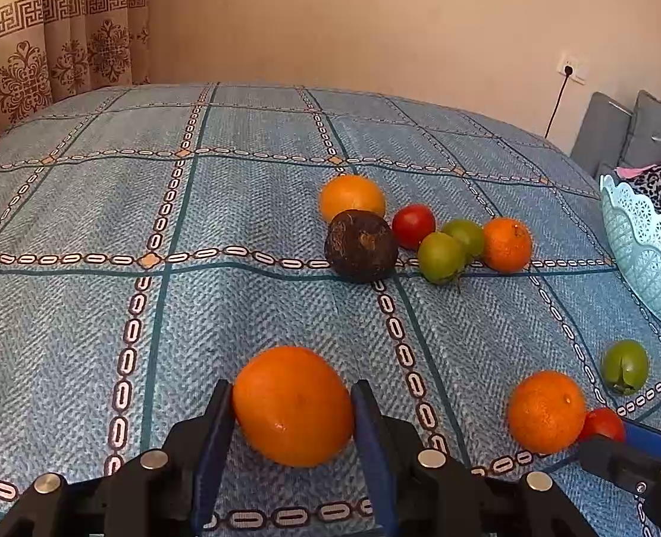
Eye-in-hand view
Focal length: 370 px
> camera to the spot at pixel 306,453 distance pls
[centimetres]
Estimated at 10.1 cm.
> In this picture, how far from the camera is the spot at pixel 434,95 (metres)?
The depth is 1.171 m.
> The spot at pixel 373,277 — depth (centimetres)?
I'd say 19.4 cm.
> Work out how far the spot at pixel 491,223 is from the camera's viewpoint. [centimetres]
Looks like 23.1 cm.
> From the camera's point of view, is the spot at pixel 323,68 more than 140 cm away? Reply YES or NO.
NO
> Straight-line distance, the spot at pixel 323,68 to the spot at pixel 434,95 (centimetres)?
It's about 40.4 cm.
